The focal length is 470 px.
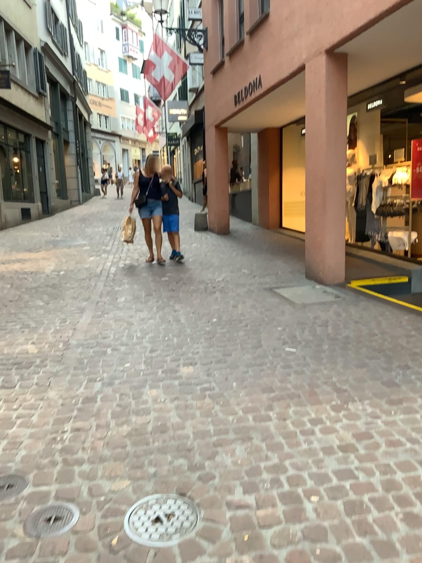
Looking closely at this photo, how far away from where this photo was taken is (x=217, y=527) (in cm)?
178

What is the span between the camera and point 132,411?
2.70 m

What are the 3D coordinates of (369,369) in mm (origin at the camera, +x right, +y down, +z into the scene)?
(1077, 637, 3160)

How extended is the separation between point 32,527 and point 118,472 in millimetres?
429

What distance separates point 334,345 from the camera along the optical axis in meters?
3.64

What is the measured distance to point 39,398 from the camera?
289cm

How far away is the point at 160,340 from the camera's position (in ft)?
12.7

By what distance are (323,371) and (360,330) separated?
3.22ft

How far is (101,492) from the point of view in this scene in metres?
2.01

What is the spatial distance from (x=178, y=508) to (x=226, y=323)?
247 centimetres

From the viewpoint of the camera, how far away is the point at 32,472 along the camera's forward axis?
7.07 feet

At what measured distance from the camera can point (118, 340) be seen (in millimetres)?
3885

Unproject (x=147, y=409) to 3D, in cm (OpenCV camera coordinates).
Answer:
(-37, 78, 273)

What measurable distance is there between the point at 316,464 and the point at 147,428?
904 mm

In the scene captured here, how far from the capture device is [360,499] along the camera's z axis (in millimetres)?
1905

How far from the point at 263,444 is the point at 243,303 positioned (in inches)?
105

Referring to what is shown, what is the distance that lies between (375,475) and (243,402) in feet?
2.96

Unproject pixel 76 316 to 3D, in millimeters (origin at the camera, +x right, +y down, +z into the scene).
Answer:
(-1304, 405, 4574)
